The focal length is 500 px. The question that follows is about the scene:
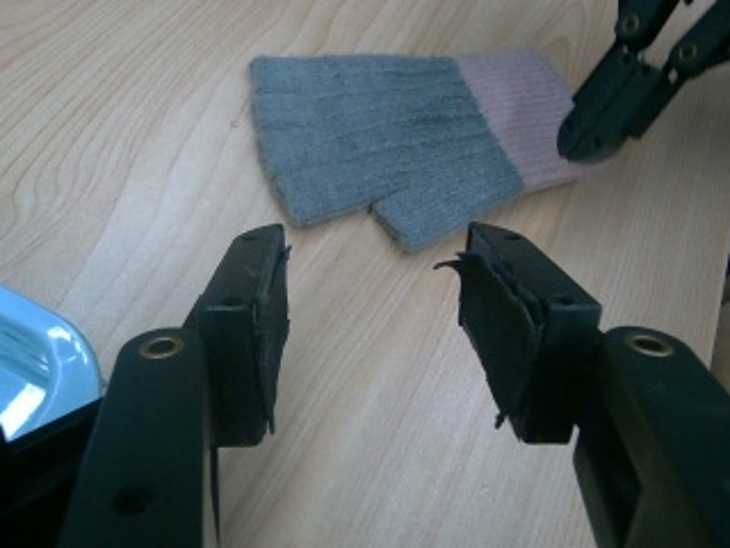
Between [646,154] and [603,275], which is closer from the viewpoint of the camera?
[603,275]

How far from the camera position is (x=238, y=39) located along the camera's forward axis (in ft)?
0.796

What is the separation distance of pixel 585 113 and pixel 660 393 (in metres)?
0.149

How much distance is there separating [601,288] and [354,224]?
0.113 m

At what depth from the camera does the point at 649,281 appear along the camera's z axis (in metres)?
0.231

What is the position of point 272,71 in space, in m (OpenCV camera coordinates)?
(-0.044, -0.095, 0.230)

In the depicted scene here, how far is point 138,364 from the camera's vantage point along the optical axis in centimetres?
7.0

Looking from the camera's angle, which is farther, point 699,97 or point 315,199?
point 699,97

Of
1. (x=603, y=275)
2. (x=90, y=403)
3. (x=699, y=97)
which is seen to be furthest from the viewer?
(x=699, y=97)

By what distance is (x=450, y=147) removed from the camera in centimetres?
23.5

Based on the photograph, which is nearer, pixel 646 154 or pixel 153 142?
pixel 153 142

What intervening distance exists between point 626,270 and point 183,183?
20.0 cm

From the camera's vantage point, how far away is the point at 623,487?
6.7 cm

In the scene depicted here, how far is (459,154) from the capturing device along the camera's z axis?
23.4 cm

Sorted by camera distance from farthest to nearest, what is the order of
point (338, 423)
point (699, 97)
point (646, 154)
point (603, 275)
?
point (699, 97) → point (646, 154) → point (603, 275) → point (338, 423)

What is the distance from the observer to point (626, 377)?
0.067 meters

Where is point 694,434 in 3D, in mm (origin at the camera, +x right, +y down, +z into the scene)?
(38, 18, 58)

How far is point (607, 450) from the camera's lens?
0.235 feet

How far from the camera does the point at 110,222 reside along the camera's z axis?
0.616 ft

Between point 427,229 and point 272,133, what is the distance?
0.261ft

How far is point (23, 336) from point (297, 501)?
0.338 ft

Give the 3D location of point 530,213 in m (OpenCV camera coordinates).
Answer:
(0.076, -0.028, 0.233)

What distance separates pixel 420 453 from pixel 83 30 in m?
0.240
